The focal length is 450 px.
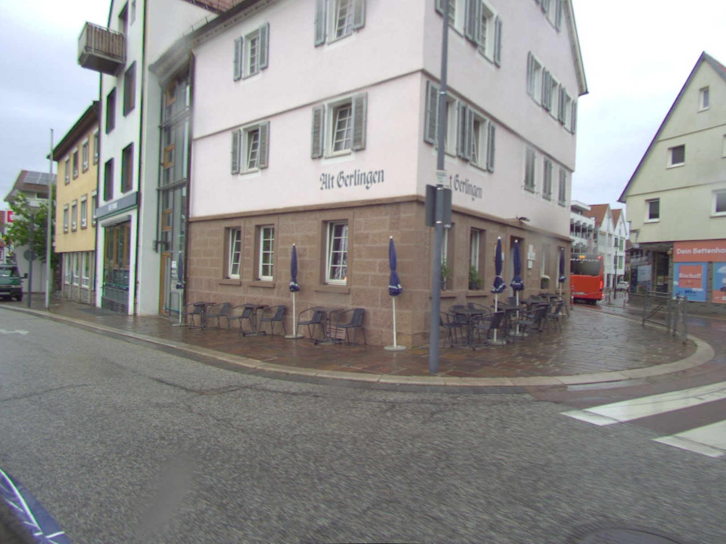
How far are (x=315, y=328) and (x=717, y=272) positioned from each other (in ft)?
64.8

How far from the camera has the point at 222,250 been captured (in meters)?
13.1

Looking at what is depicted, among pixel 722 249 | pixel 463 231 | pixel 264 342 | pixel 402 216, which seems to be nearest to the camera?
pixel 402 216

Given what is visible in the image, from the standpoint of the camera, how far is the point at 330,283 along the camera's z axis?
1043cm

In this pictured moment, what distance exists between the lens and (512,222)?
12085 millimetres

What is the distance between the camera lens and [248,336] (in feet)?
36.7

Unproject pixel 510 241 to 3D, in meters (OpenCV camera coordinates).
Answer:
(3.98, -0.81, 12.13)

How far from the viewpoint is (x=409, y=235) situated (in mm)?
8795

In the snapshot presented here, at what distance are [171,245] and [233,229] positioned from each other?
5.34 meters

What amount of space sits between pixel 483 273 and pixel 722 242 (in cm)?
1564

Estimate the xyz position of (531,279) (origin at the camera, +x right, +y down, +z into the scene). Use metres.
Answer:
(5.05, 0.20, 13.43)

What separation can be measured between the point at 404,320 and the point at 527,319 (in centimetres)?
278

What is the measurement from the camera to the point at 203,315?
13656 millimetres

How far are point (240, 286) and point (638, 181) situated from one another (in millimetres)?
21432

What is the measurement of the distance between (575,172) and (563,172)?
117 cm

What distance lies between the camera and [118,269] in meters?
19.5

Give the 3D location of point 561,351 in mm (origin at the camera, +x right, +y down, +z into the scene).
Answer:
(3747, 1453, 8414)

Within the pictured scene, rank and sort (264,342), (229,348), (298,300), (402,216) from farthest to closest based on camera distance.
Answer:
(229,348) → (264,342) → (298,300) → (402,216)

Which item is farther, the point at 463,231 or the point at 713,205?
the point at 713,205

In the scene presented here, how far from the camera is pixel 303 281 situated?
426 inches

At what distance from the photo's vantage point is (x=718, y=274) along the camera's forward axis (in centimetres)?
1987

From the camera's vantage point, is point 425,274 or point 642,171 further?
point 642,171

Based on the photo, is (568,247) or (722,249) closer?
(568,247)
